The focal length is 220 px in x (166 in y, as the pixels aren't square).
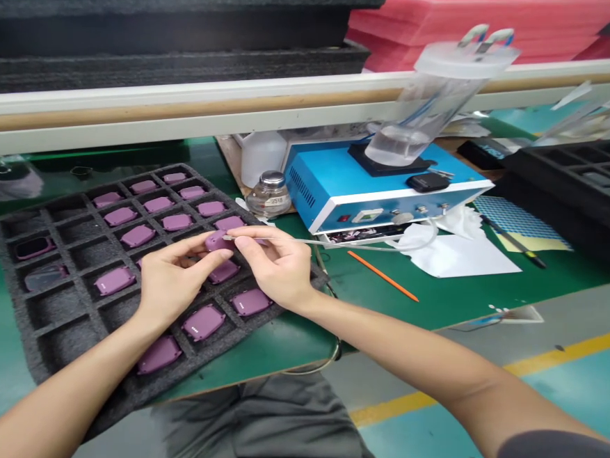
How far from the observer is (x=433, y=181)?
0.36 m

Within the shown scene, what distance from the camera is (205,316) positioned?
26.1 cm

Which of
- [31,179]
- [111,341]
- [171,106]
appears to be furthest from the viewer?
[31,179]

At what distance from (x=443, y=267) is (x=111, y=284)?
51.4 cm

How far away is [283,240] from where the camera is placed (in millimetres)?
245

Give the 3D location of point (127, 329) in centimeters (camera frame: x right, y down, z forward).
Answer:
(-16.8, 13.0, 17.8)

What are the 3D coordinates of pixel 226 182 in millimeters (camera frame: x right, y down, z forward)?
(-184, -145, 501)

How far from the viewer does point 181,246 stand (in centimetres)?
22.4

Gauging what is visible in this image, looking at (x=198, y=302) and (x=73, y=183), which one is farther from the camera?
(x=73, y=183)

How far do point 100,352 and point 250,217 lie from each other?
29.5 cm

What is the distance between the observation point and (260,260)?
9.22 inches

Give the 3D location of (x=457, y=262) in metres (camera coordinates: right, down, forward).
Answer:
(0.243, 0.074, 0.461)

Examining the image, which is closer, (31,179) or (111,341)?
(111,341)

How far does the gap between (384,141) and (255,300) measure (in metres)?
0.34

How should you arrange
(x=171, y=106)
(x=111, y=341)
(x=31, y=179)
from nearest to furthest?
(x=111, y=341) → (x=171, y=106) → (x=31, y=179)

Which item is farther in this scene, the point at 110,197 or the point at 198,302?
the point at 110,197

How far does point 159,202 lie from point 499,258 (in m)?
0.61

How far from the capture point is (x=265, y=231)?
24.4cm

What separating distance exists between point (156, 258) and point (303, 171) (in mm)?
277

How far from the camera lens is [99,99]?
17.8 cm

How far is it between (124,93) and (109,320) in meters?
0.35

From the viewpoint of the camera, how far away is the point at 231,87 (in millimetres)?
230

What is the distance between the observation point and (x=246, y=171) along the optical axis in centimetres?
41.2
